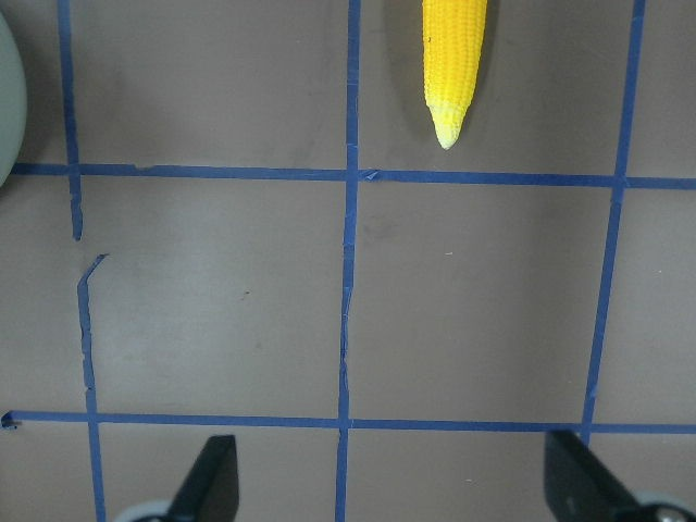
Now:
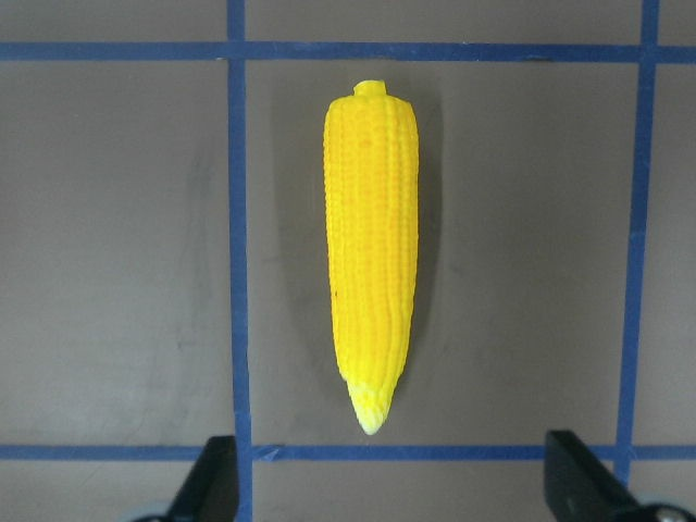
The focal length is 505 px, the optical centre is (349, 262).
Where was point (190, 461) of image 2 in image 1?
[314, 180]
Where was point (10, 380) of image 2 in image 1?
[190, 117]
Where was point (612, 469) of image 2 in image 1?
[611, 194]
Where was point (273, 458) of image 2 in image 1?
[373, 178]
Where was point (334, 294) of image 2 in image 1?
[427, 40]
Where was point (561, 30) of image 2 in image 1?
out of view
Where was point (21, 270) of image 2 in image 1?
[201, 34]
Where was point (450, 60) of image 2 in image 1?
out of view
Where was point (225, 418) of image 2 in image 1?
[340, 148]
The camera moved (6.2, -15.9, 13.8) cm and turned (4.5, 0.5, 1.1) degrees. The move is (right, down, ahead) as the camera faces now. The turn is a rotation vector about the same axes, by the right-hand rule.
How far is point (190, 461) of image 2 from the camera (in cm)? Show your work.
In image 1: (314, 180)
Lens distortion: small
Without the rotation = (314, 180) rotated by (-4.5, -0.5, -1.1) degrees = (309, 221)
Disparity in y = 221 - 461 = -240 px
Pixels from centre = 221 - 262 = -41 px
Depth = (focal length * move down - pixels from centre * move ahead) / disparity = (505 * (-15.9) - (-41) * 13.8) / (-240) = (-8029.5 - (-565.8)) / (-240) = -7463.7 / (-240) = 31.1 cm
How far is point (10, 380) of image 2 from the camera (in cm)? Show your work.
In image 1: (190, 117)
Lens distortion: small
Without the rotation = (190, 117) rotated by (-4.5, -0.5, -1.1) degrees = (186, 162)
Disparity in y = 162 - 380 = -218 px
Pixels from centre = 162 - 262 = -100 px
Depth = (focal length * move down - pixels from centre * move ahead) / disparity = (505 * (-15.9) - (-100) * 13.8) / (-218) = (-8029.5 - (-1380)) / (-218) = -6649.5 / (-218) = 30.5 cm
